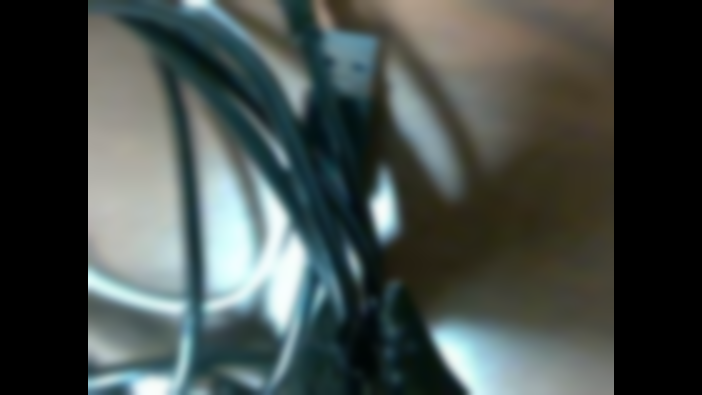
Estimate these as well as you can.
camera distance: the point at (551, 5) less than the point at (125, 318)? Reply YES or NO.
YES.
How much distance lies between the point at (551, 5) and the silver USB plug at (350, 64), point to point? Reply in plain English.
Just about 4.1 centimeters.
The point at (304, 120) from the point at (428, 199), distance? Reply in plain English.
~3.4 centimeters
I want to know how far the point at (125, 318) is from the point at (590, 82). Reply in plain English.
Looks like 15.3 centimeters.
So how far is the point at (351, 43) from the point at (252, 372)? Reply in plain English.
Close to 10.0 centimeters.
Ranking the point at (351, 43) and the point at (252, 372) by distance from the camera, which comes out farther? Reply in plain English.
The point at (252, 372).
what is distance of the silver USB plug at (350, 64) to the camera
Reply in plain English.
That's 8.9 centimeters.
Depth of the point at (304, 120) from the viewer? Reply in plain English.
The point at (304, 120) sits about 9.7 centimeters away.
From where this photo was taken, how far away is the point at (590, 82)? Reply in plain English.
The point at (590, 82) sits about 7.7 centimeters away.
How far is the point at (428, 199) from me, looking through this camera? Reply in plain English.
The point at (428, 199) sits about 9.4 centimeters away.
